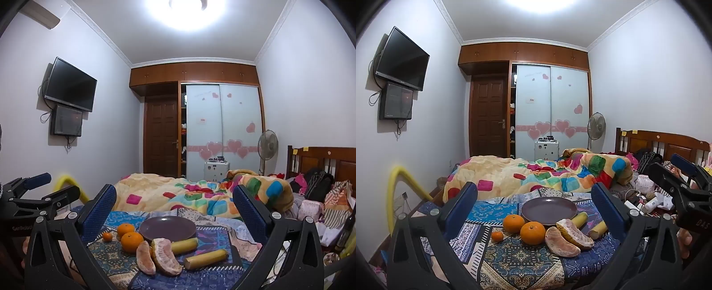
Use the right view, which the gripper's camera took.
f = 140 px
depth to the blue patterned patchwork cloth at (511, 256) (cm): 23.4
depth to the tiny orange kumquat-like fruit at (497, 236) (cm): 28.4
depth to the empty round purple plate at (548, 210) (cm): 44.3
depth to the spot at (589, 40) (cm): 190.7
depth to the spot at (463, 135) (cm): 261.8
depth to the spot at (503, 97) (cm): 271.2
